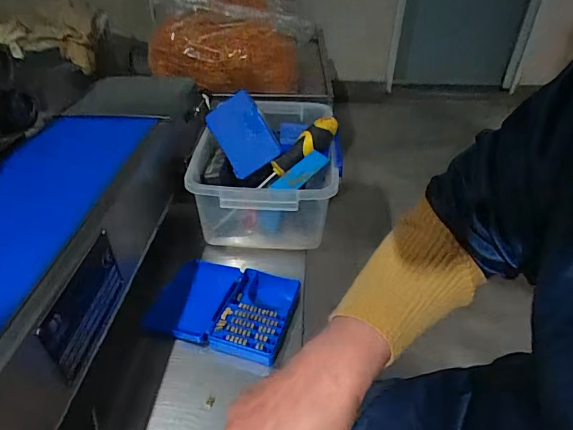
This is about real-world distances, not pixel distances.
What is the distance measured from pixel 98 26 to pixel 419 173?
4.756 ft

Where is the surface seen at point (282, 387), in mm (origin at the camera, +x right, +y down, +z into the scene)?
(-3, 115, 273)

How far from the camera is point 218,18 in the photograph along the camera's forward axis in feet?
3.752

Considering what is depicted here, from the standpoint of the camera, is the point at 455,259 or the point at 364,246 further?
the point at 364,246

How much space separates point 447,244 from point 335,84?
1819 mm

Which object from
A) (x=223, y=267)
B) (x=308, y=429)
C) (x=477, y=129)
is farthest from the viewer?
(x=477, y=129)

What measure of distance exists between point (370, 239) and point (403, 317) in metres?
1.617

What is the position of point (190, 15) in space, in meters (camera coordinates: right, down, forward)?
(-0.264, -0.546, 1.142)

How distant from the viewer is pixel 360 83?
2223 millimetres

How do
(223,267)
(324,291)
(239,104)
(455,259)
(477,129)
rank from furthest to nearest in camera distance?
(477,129)
(324,291)
(239,104)
(223,267)
(455,259)

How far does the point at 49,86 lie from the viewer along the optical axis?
4.665 ft

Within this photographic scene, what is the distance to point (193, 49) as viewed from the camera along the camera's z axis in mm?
1168

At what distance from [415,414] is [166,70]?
45.00 inches

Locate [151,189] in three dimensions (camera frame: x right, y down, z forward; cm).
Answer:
(-16.2, -3.0, 49.3)

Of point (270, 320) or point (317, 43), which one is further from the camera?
point (317, 43)

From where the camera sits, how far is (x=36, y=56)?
1.340 metres

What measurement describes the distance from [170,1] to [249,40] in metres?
0.228

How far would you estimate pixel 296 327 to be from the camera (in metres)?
0.436

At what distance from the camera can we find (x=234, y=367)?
0.396m

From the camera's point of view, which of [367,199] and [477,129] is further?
[477,129]

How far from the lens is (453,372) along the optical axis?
51.1cm

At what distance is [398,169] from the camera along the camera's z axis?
186.7cm

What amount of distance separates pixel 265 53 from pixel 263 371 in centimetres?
102.5
